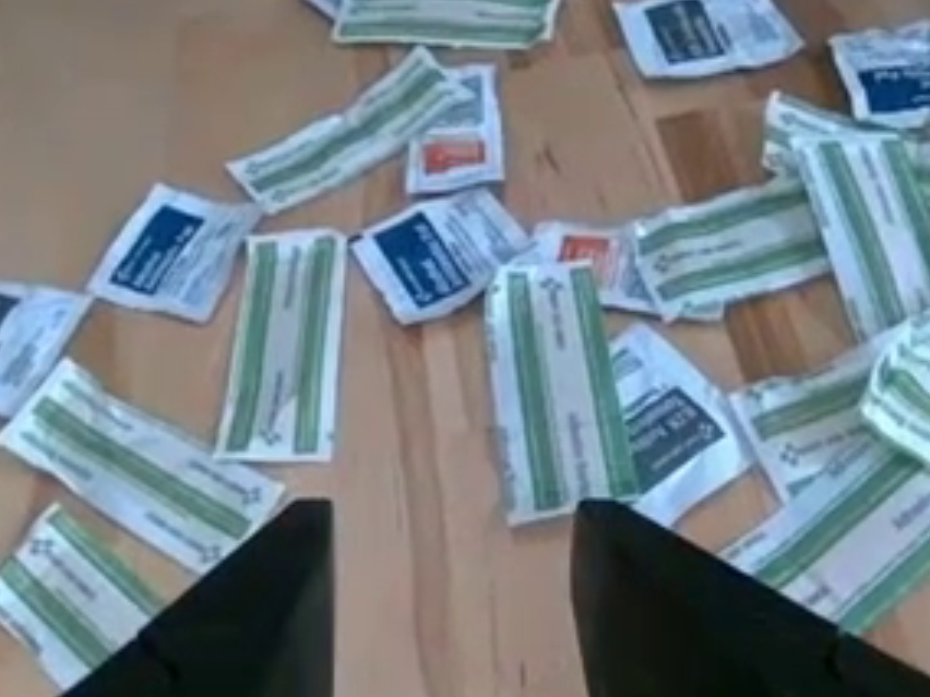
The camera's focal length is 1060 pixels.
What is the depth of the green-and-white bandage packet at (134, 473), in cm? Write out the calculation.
Real span ≈ 3.2 cm
Endpoints: (110, 515), (165, 422)
Apparent span = √((165 − 110)² + (515 − 422)²) = 108 px
Distance = focal length × real span ÷ apparent span = 1060 × 3.2 ÷ 108 = 31.4 cm
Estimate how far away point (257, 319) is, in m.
0.34
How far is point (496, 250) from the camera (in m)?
0.34
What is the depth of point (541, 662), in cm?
25.8
